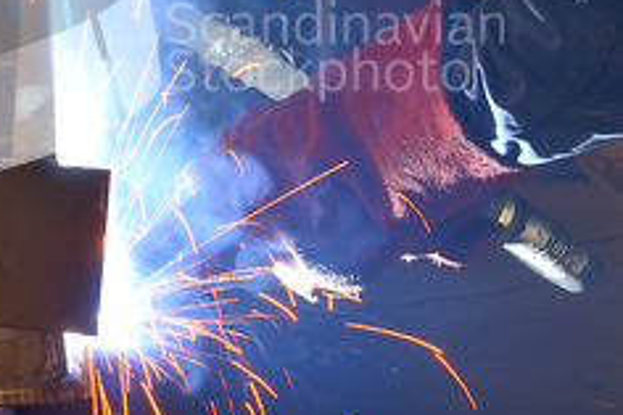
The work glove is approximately 14.0 cm in width.
